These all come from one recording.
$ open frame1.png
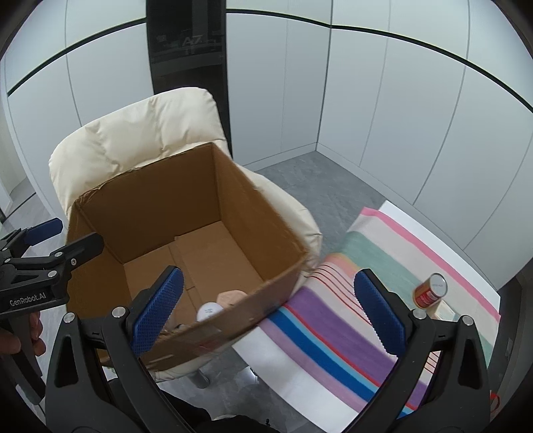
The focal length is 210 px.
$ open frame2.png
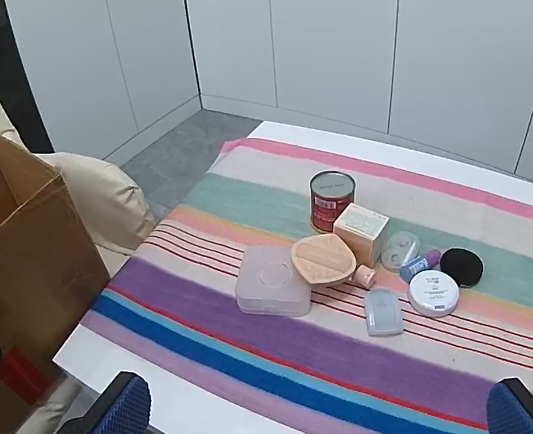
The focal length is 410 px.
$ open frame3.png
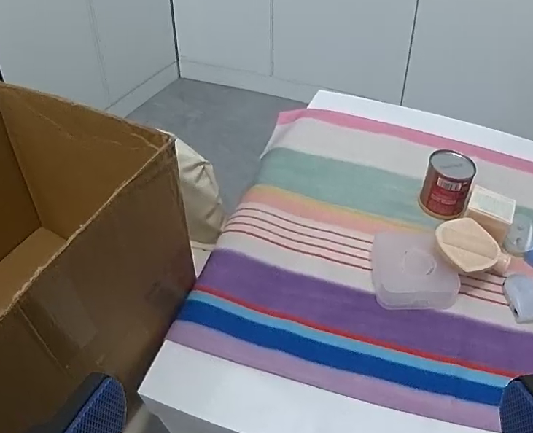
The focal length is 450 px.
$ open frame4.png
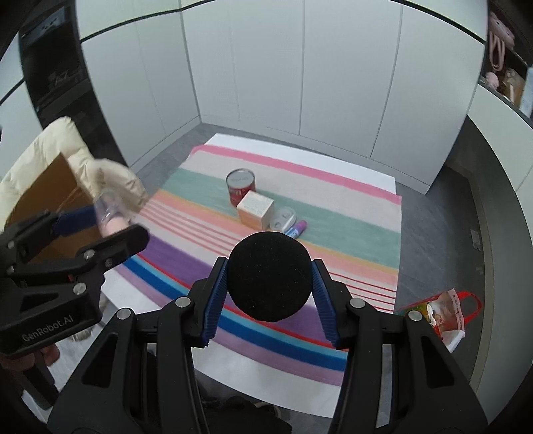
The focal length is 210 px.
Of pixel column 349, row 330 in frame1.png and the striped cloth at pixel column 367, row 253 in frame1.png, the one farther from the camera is the striped cloth at pixel column 367, row 253 in frame1.png.
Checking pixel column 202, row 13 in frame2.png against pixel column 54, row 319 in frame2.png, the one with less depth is pixel column 54, row 319 in frame2.png.
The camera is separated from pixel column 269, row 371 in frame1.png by 24.8 cm.
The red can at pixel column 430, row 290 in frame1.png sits 27.7 cm from the camera.
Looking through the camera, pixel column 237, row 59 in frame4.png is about 102.3 cm away.
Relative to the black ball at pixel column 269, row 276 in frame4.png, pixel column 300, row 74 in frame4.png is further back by 83.0 cm.
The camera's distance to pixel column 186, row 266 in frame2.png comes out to 49.4 cm.
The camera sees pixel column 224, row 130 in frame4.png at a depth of 148.9 cm.
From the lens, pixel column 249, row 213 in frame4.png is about 34.8 cm away.
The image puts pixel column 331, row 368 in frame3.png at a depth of 36.4 cm.
